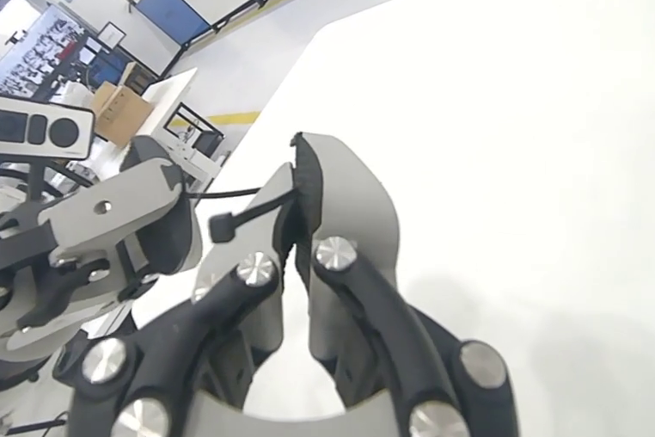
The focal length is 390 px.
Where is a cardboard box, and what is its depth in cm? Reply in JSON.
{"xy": [119, 111], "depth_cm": 160.9}
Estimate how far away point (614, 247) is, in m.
0.208
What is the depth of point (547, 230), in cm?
23.6
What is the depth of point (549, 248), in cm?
23.0
